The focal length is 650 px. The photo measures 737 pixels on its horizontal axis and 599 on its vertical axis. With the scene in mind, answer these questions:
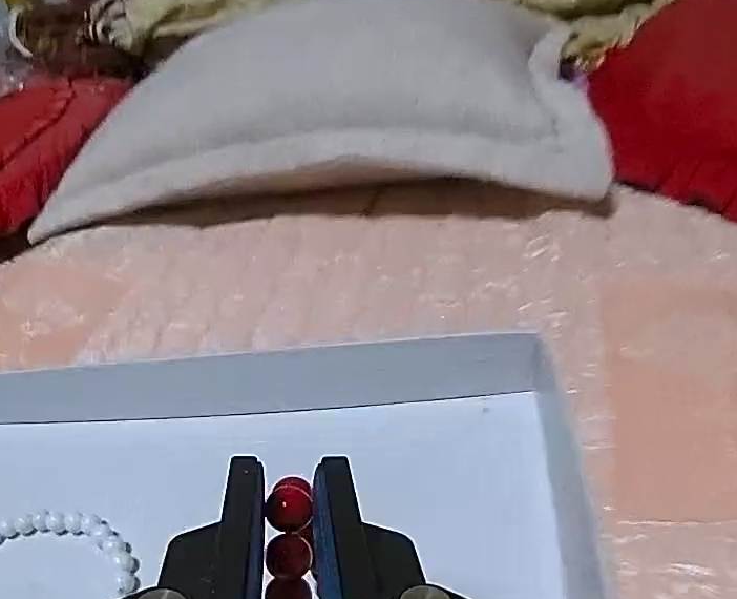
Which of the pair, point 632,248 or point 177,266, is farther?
point 177,266

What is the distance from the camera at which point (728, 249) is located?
1.080 feet

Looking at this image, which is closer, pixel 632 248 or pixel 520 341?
pixel 520 341

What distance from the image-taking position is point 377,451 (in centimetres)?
26.3

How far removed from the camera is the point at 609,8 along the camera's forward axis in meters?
0.843

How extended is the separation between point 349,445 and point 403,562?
17.9 centimetres

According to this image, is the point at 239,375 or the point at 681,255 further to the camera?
the point at 681,255

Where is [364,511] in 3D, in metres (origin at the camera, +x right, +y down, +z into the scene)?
(0.000, 0.081, 0.240)

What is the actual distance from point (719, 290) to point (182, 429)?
27.9cm

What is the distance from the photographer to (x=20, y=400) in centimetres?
30.2

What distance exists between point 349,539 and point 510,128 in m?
0.314

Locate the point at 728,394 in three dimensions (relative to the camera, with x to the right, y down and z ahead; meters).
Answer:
(0.158, 0.040, 0.249)

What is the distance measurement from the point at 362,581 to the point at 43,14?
112.2cm

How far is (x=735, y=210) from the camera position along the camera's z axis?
1.156 ft

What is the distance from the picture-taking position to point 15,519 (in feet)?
0.820

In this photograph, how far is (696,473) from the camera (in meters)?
0.223

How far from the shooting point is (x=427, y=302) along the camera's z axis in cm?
34.0
